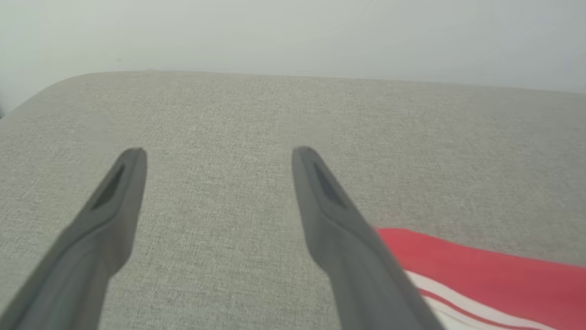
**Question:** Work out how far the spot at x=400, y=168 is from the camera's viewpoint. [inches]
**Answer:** around 12.4 inches

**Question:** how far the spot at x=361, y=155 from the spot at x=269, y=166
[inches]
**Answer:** around 3.2 inches

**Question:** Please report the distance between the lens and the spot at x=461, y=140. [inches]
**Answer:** around 13.9 inches

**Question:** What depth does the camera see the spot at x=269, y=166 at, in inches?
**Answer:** around 12.2 inches

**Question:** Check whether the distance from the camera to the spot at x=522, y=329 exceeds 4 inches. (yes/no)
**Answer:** yes

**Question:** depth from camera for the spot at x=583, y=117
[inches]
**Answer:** around 15.8 inches

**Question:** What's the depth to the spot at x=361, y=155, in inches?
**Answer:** around 12.9 inches

